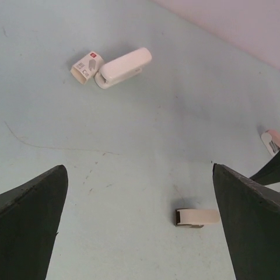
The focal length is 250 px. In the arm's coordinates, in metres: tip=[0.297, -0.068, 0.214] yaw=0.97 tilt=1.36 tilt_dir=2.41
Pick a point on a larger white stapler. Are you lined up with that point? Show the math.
Larger white stapler: pixel (124, 66)
Spot straight below the gripper: (54, 217)
Offset right in the picture ≈ 0.067 m
Offset up in the picture ≈ 0.234 m
Picture right, in the arm's axes = (cos(yaw), sin(yaw)) = (cos(0.97), sin(0.97)) = (0.565, 0.825)
Picture up, in the arm's axes = (-sin(yaw), cos(yaw)) = (-0.825, 0.565)
Move = offset right * picture right + offset up * picture up = 0.067 * (0.565, 0.825) + 0.234 * (-0.825, 0.565) = (-0.155, 0.187) m
New position = tip + move = (0.297, -0.068) + (-0.155, 0.187) = (0.142, 0.119) m
Length of the move = sqrt((-0.155)^2 + 0.187^2) = 0.243 m
Lined up (within 0.02 m)? 0.243 >= 0.02, so no
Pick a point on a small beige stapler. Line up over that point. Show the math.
Small beige stapler: pixel (198, 217)
Spot straight below the gripper: (54, 217)
Offset right in the picture ≈ 0.226 m
Offset up in the picture ≈ 0.013 m
Picture right, in the arm's axes = (cos(yaw), sin(yaw)) = (cos(0.97), sin(0.97)) = (0.565, 0.825)
Picture up, in the arm's axes = (-sin(yaw), cos(yaw)) = (-0.825, 0.565)
Move = offset right * picture right + offset up * picture up = 0.226 * (0.565, 0.825) + 0.013 * (-0.825, 0.565) = (0.117, 0.194) m
New position = tip + move = (0.297, -0.068) + (0.117, 0.194) = (0.414, 0.126) m
Length of the move = sqrt(0.117^2 + 0.194^2) = 0.227 m
Lined up to begin with (within 0.02 m)? 0.227 >= 0.02, so no
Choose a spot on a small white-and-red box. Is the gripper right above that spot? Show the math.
Small white-and-red box: pixel (87, 65)
Spot straight below the gripper: (54, 217)
Offset right in the picture ≈ 0.012 m
Offset up in the picture ≈ 0.229 m
Picture right, in the arm's axes = (cos(yaw), sin(yaw)) = (cos(0.97), sin(0.97)) = (0.565, 0.825)
Picture up, in the arm's axes = (-sin(yaw), cos(yaw)) = (-0.825, 0.565)
Move = offset right * picture right + offset up * picture up = 0.012 * (0.565, 0.825) + 0.229 * (-0.825, 0.565) = (-0.182, 0.139) m
New position = tip + move = (0.297, -0.068) + (-0.182, 0.139) = (0.115, 0.071) m
Length of the move = sqrt((-0.182)^2 + 0.139^2) = 0.229 m
Lined up (within 0.02 m)? 0.229 >= 0.02, so no
